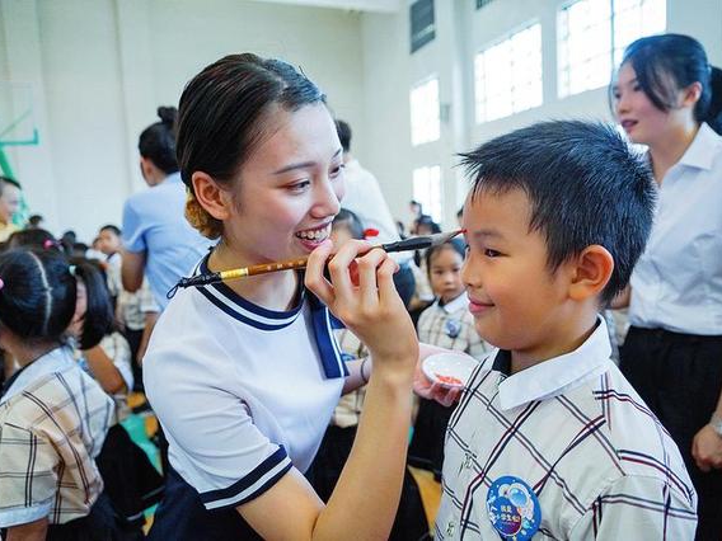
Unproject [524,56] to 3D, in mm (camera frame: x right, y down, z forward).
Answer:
(2137, -2802, 7063)

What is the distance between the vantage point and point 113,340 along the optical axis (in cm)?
238

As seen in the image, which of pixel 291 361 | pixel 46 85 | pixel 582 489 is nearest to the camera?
pixel 582 489

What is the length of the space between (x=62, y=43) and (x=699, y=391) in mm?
10401

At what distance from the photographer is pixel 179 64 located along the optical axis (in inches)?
385

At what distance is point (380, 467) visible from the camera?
27.4 inches

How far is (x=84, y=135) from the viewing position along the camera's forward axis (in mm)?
9282

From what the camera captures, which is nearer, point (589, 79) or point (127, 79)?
point (589, 79)

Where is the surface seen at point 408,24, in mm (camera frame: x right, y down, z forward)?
(813, -4189, 9260)

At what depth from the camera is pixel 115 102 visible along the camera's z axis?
9360mm

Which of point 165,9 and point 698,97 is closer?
point 698,97

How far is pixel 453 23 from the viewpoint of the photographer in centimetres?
799

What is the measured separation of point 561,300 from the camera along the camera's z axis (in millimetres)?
787

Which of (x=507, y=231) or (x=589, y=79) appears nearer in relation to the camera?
(x=507, y=231)

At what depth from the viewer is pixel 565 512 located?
27.5 inches

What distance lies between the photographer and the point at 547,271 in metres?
0.77

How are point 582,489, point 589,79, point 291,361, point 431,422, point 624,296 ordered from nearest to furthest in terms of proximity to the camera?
point 582,489 < point 291,361 < point 624,296 < point 431,422 < point 589,79

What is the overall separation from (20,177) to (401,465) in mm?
9965

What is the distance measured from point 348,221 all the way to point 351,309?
4.70ft

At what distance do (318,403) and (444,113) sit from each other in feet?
25.6

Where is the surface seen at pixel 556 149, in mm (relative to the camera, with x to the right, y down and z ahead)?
(284, -177, 784)

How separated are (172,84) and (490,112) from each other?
566cm

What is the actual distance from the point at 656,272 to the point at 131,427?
341 cm
